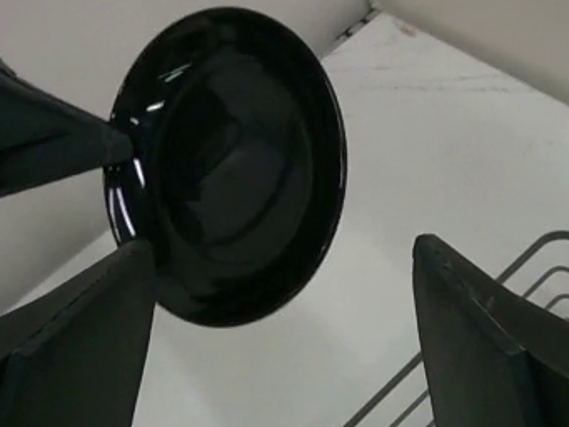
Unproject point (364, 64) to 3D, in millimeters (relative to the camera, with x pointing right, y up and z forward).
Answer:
(97, 180, 781)

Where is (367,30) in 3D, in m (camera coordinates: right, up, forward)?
(0.105, 0.230, 0.814)

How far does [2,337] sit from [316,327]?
52.2 cm

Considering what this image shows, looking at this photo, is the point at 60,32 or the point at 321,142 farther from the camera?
the point at 60,32

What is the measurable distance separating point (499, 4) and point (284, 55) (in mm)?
421

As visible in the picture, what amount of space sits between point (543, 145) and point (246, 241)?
41.6 centimetres

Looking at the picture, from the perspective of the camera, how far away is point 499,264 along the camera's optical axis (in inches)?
22.57

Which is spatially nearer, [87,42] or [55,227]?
[87,42]

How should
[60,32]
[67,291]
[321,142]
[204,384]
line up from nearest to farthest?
[67,291] < [321,142] < [204,384] < [60,32]

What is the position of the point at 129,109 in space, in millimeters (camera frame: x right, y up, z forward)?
(-80, 54, 341)

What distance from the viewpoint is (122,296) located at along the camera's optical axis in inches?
4.86

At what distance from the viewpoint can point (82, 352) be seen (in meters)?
0.103

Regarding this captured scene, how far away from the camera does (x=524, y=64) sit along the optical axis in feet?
2.207

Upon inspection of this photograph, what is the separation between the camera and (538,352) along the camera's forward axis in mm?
81

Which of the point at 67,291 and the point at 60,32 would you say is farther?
the point at 60,32

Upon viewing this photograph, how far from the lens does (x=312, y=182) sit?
0.304 meters

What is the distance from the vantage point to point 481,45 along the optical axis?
0.712 meters

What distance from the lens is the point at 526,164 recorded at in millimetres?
621

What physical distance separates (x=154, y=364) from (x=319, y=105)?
0.418 metres

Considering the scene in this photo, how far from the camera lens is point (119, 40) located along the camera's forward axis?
707 mm

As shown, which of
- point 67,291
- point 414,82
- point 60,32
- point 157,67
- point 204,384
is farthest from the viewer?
point 414,82

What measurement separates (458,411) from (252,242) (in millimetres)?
214

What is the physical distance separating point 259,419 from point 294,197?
0.321m
